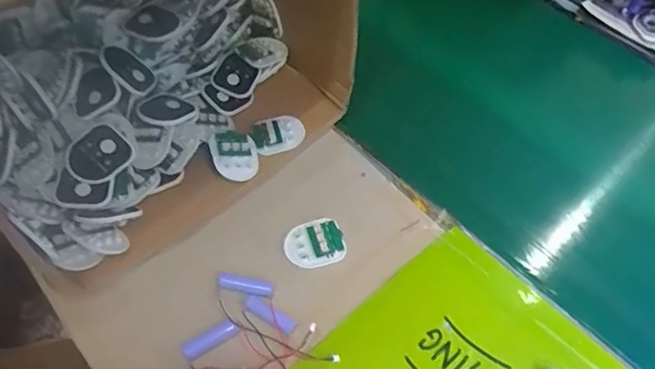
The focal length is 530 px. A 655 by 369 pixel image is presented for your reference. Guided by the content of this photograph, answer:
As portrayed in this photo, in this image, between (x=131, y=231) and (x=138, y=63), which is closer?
(x=131, y=231)

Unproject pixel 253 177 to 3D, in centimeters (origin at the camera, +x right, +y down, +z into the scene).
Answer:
(-8.0, -0.7, 57.2)

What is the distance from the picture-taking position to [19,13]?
58.6 centimetres

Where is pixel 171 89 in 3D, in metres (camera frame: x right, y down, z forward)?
(-0.184, -0.112, 0.625)

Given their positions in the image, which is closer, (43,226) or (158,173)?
(43,226)

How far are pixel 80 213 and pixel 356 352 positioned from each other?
0.290m

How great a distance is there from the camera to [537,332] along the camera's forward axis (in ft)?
1.543

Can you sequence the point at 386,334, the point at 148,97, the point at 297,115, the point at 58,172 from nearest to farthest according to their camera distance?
the point at 386,334
the point at 58,172
the point at 148,97
the point at 297,115

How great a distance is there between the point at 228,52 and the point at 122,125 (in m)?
0.165

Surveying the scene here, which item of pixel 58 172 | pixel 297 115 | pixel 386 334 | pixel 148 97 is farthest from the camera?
pixel 297 115

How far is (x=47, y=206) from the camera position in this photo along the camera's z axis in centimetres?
51.4

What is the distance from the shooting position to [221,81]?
2.053ft

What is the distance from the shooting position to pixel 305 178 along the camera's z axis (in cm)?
57.3

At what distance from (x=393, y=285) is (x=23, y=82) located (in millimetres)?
410

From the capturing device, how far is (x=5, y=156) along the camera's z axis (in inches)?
20.48

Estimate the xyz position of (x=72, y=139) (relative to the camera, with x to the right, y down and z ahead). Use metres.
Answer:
(-0.258, -0.045, 0.539)

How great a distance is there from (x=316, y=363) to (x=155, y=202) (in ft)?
0.761

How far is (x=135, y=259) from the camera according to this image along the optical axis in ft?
1.667

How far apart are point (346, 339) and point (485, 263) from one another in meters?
0.155

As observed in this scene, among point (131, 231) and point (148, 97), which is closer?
point (131, 231)

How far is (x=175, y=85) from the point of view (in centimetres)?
62.7

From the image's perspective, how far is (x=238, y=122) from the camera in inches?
24.70

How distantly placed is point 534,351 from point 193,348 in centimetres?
29.5
